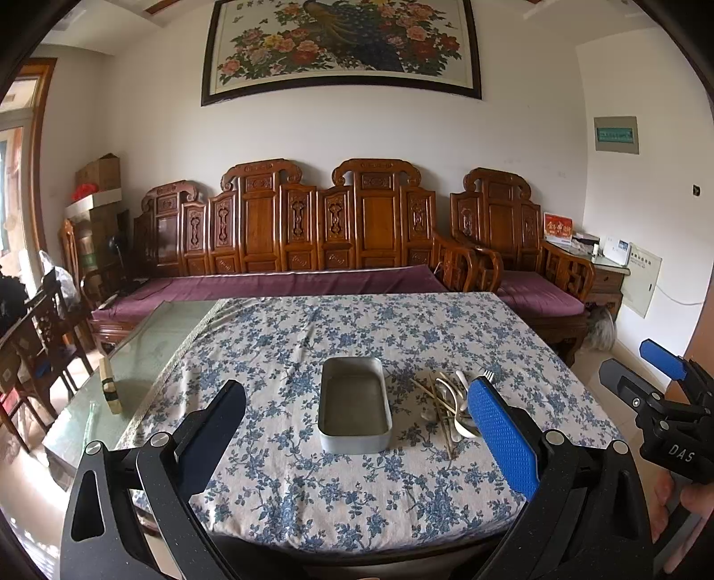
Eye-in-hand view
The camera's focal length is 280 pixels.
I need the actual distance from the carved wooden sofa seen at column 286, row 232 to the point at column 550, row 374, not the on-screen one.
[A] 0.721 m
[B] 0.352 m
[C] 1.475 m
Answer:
[C]
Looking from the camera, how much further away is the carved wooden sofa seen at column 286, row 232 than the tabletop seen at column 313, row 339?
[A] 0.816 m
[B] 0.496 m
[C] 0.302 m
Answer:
[A]
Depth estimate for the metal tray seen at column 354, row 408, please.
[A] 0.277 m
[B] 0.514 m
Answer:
[B]
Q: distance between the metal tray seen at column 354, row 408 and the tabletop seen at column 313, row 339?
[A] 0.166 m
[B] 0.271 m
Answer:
[B]
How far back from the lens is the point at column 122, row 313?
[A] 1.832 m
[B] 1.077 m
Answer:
[B]
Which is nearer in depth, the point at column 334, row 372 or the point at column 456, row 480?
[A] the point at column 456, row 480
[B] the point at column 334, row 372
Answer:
[A]
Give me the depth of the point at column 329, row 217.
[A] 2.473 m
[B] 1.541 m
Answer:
[B]
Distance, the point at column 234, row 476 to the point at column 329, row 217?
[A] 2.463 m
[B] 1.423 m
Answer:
[B]
